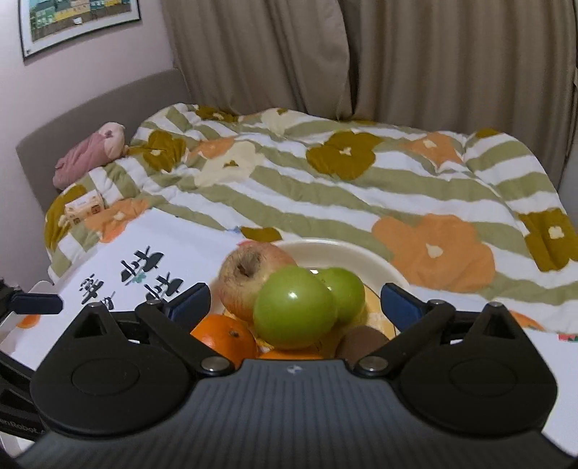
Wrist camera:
Input: Camera distance of the green fruit at column 294, row 312? A rough figure will do.
Output: 6 inches
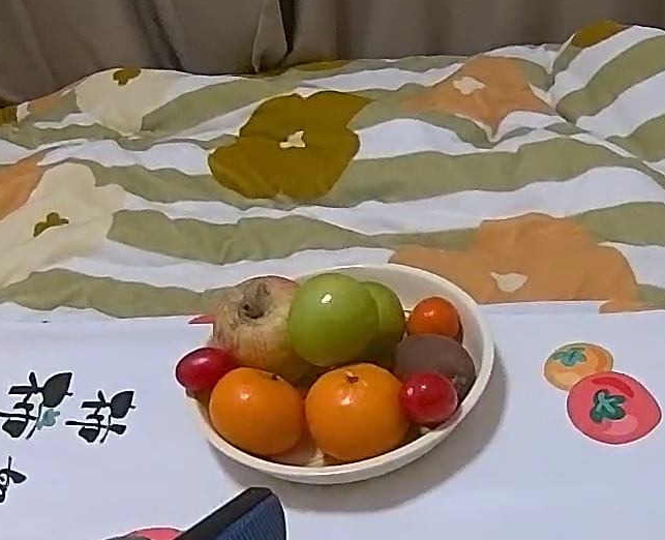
Input: Camera distance of the cream bowl at column 481, row 367? A rough figure will do.
Output: 18 inches
